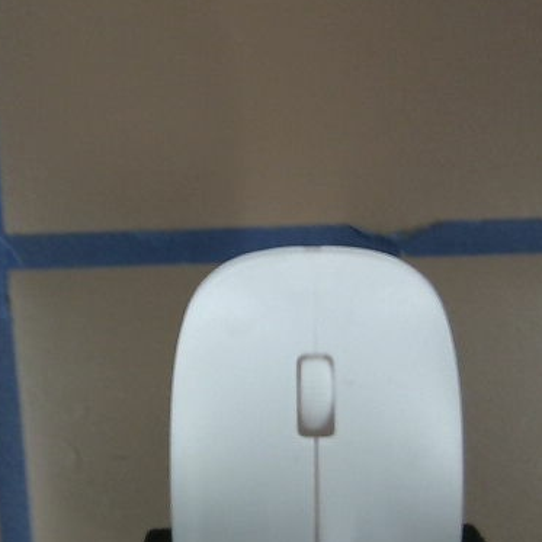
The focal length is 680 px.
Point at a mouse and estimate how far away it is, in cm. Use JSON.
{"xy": [317, 445], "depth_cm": 13.4}
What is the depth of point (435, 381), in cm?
13.5
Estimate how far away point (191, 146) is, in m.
0.19
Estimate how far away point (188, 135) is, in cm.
18.7
